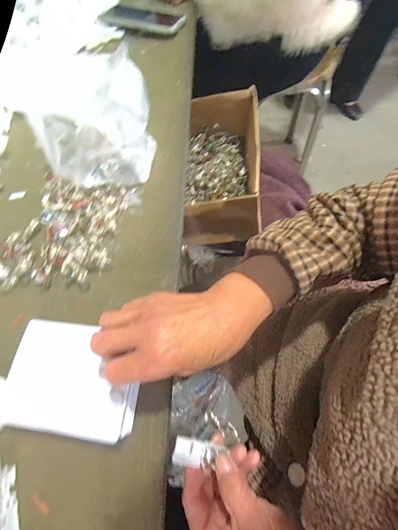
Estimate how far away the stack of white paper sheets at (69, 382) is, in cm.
26.1
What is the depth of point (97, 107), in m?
0.287
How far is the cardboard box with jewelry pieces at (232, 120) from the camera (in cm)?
53.0
